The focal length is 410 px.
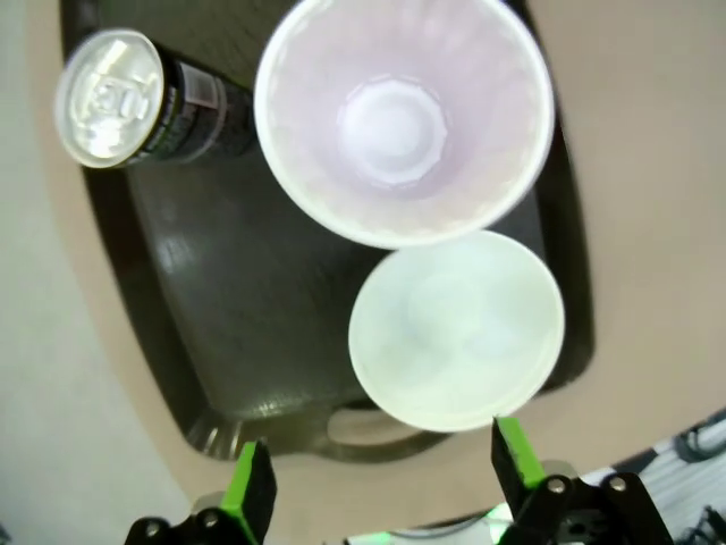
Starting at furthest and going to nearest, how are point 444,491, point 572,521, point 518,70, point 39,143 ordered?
point 444,491
point 39,143
point 518,70
point 572,521

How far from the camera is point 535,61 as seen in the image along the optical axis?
119 mm

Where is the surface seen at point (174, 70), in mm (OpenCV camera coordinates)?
(-68, -79, 130)

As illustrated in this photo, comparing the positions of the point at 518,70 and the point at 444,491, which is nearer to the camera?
the point at 518,70

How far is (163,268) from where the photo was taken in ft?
0.827

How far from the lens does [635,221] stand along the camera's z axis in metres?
0.244

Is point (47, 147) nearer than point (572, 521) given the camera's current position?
No

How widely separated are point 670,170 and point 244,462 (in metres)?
0.324

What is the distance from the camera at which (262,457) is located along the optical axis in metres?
0.125

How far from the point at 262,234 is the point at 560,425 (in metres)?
0.268

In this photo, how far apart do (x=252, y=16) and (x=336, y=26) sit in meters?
0.105

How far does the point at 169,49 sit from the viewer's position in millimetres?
212

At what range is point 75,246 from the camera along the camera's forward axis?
24.0cm

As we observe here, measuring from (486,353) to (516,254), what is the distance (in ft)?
0.226

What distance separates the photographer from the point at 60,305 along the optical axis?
262 millimetres

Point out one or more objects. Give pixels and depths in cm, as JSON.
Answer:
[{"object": "cup", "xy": [403, 119], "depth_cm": 22.5}, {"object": "bowl", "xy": [456, 330], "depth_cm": 25.1}, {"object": "can", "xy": [141, 98], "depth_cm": 12.6}]

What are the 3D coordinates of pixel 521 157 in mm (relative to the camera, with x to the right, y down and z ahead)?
(60, -45, 136)

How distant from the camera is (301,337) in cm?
26.9
